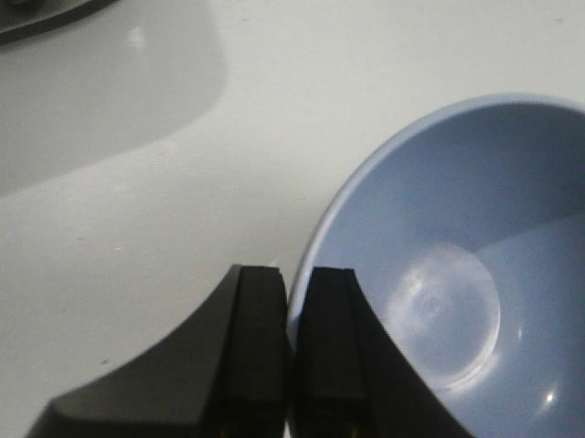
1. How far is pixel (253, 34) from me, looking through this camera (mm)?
328 millimetres
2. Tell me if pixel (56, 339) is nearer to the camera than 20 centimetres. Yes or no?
no
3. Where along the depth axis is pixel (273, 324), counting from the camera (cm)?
9.2 centimetres
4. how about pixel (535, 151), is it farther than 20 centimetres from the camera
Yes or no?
no
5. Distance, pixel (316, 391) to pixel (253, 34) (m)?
0.298 metres
